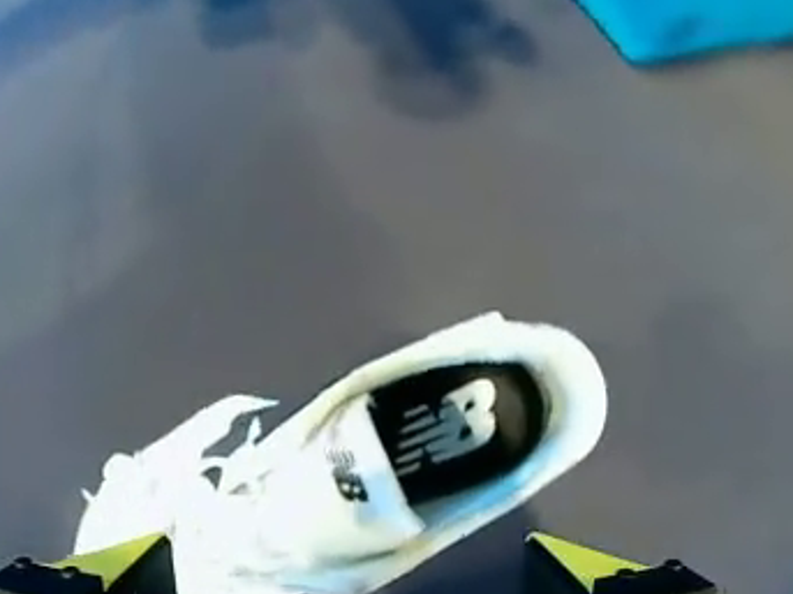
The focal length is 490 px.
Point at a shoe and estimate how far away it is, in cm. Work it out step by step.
Pixel: (271, 505)
Opposite edges: (316, 396), (378, 588)
Size in pixels = sqrt((378 - 316)^2 + (588 - 396)^2) = 202 px
Physical size ≈ 7.7 cm
Depth = focal length * physical size / size in pixels = 490 * 7.7 / 202 = 18.7 cm
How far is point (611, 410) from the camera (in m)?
0.256
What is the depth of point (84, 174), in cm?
30.6
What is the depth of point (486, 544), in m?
0.260
